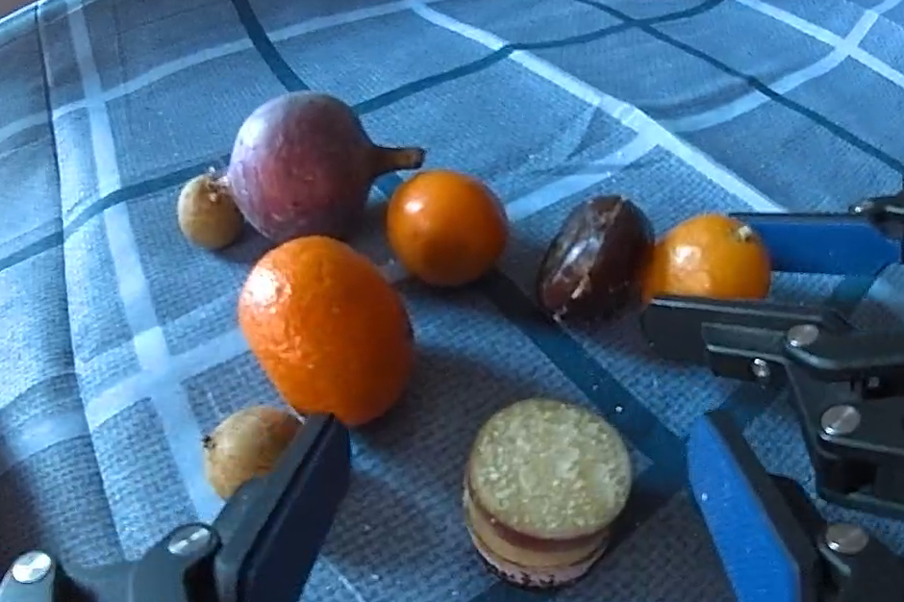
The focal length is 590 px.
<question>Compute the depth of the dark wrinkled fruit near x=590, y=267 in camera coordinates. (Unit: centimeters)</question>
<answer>15.2 cm</answer>
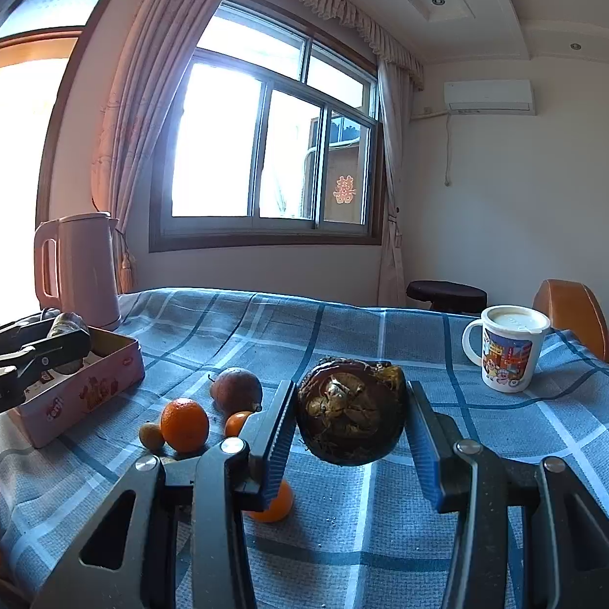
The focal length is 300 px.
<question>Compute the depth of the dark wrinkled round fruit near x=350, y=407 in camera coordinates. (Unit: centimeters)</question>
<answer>9.7 cm</answer>
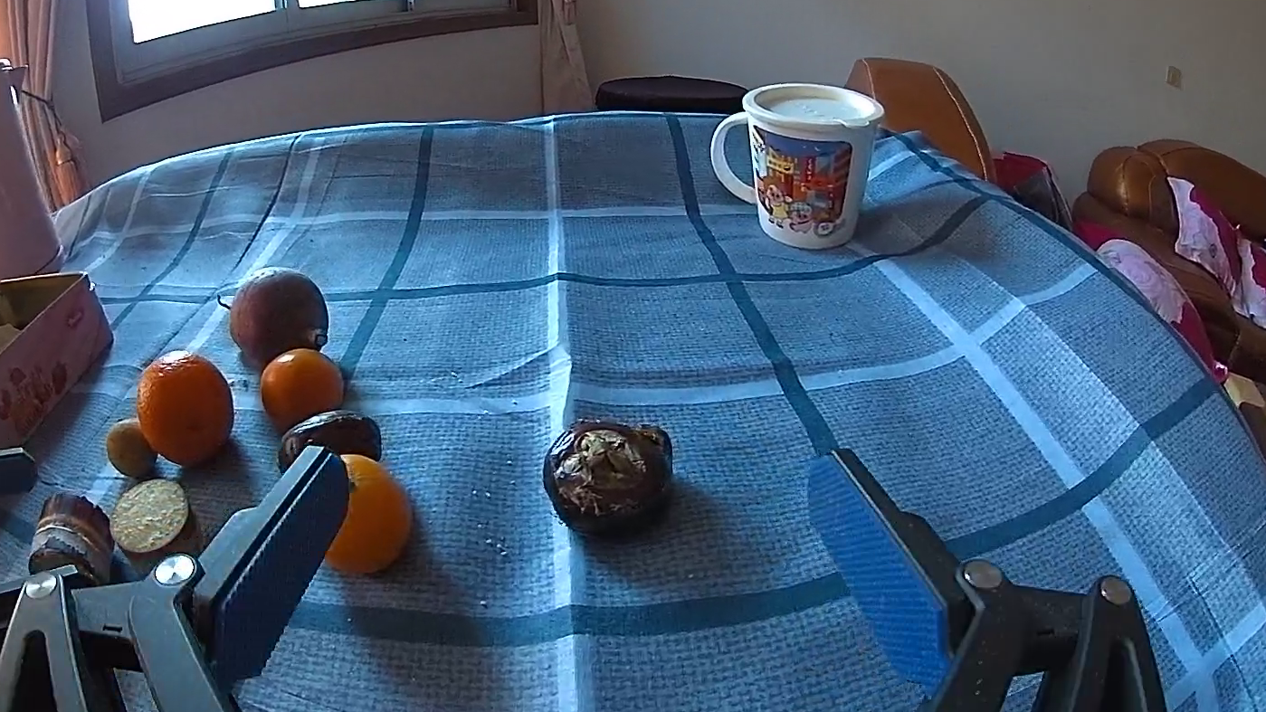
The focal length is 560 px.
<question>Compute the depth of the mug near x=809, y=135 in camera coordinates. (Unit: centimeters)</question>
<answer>30.9 cm</answer>
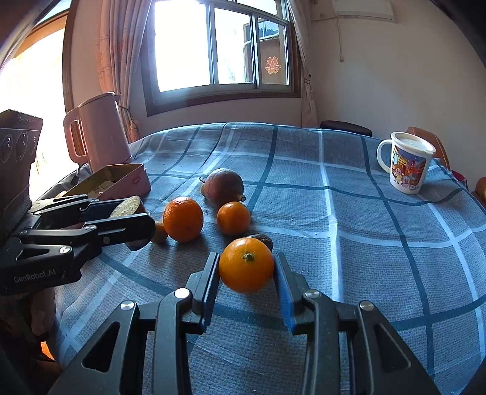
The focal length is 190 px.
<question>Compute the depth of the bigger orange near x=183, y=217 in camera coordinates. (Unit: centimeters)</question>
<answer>17.4 cm</answer>
